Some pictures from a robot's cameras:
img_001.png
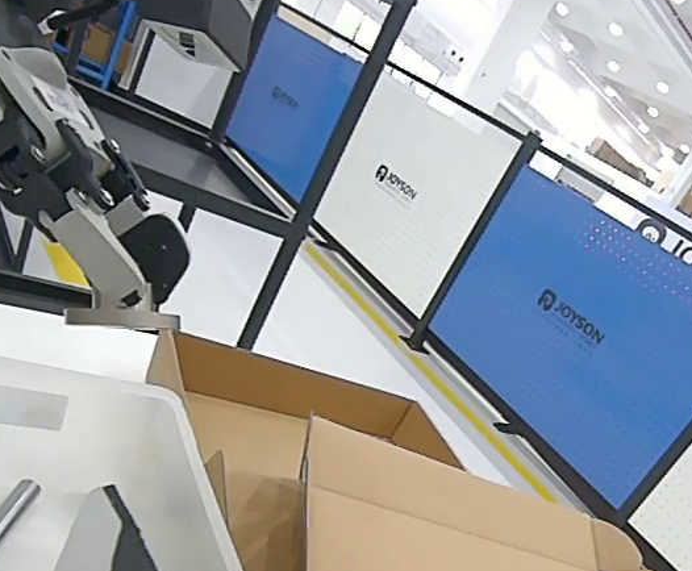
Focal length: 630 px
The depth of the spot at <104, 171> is 15.3 inches.
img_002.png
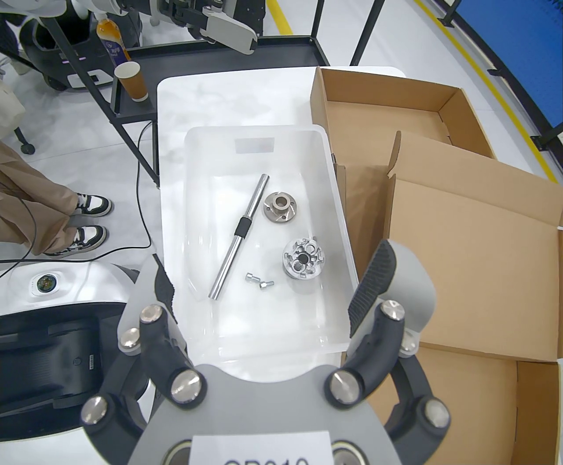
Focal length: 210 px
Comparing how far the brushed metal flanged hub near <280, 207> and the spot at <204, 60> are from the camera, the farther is the spot at <204, 60>.
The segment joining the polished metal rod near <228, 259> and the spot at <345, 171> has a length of 8.6 inches.
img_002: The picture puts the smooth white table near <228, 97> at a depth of 17.8 inches.
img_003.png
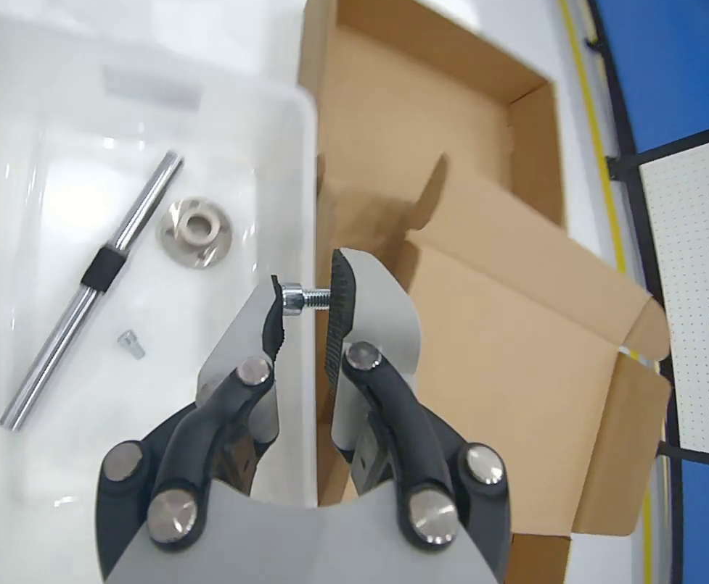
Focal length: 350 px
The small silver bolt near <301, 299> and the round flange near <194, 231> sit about 7.3 inches from each other.
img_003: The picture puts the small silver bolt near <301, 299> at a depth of 4.6 inches.
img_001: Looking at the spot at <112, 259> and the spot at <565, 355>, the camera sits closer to the spot at <112, 259>.
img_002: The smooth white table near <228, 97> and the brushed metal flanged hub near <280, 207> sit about 11.8 inches from each other.
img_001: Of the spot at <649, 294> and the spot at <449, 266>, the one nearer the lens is the spot at <649, 294>.
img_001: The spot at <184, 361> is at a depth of 26.9 inches.
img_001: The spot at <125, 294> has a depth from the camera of 13.5 inches.
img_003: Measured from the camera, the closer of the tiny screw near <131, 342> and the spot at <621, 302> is the tiny screw near <131, 342>.
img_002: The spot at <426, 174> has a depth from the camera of 11.1 inches.
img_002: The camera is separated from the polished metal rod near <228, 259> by 12.7 inches.
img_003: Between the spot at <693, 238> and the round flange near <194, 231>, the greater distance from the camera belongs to the spot at <693, 238>.
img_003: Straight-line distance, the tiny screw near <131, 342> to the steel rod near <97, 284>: 1.9 inches.
